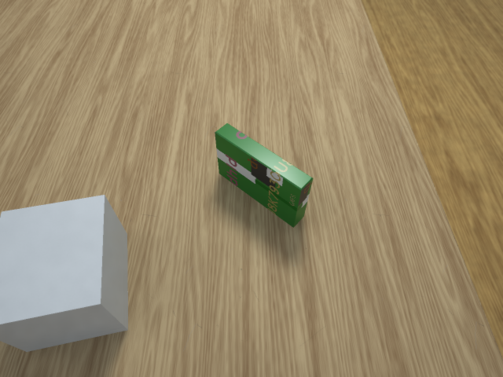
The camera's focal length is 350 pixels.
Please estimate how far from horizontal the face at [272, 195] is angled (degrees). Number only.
90
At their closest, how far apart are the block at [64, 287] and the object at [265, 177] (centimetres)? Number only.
9.4
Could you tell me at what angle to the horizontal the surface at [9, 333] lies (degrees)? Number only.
90
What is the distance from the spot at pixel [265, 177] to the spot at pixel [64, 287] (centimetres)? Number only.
14.9
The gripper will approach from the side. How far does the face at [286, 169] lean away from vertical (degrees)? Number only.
90
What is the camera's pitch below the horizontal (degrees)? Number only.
54
